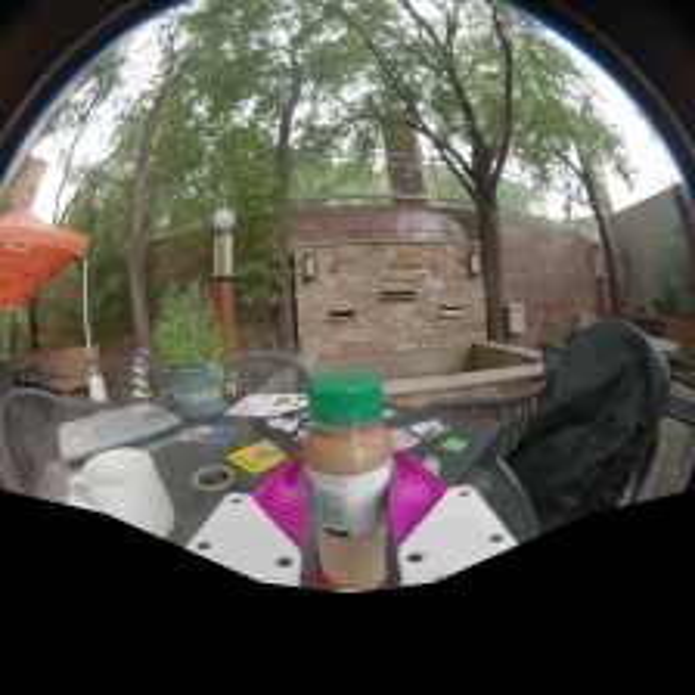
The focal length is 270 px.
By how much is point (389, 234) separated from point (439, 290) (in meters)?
0.935

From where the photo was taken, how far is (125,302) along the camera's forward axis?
2.533 meters

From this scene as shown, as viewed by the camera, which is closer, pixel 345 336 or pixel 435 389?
pixel 435 389

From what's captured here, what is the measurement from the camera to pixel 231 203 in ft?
7.849

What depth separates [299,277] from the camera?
3108mm

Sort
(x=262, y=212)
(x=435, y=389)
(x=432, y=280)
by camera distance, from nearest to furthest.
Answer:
(x=435, y=389) → (x=262, y=212) → (x=432, y=280)

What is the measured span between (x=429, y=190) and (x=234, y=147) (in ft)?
8.594

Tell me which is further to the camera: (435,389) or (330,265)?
(330,265)

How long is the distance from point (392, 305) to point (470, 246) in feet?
4.469

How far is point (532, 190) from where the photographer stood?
3181mm

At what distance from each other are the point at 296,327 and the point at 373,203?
1860 millimetres

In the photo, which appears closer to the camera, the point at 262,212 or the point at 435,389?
the point at 435,389

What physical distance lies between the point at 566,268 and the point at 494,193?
77.82 inches

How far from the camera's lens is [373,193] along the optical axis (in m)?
3.096

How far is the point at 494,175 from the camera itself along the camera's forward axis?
2756 millimetres

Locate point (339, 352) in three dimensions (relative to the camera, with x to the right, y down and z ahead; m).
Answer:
(-0.096, 0.070, 3.238)

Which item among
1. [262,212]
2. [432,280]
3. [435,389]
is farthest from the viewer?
[432,280]

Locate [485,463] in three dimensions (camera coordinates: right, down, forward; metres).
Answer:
(0.191, 0.163, 0.316)

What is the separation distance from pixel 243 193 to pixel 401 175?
207.5cm

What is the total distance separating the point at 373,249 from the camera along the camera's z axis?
10.234 feet

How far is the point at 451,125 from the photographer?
8.683ft

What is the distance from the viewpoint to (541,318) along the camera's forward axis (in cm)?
344.9

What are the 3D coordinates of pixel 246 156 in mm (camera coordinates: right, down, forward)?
(-1189, -2228, 2438)
